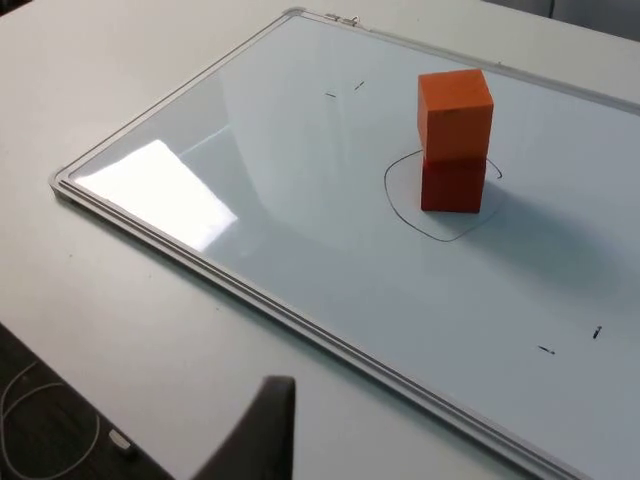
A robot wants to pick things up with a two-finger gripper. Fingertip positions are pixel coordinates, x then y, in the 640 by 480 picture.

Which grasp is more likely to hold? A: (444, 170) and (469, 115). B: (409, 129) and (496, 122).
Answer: B

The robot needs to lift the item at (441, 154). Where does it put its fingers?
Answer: [[407, 127], [497, 119]]

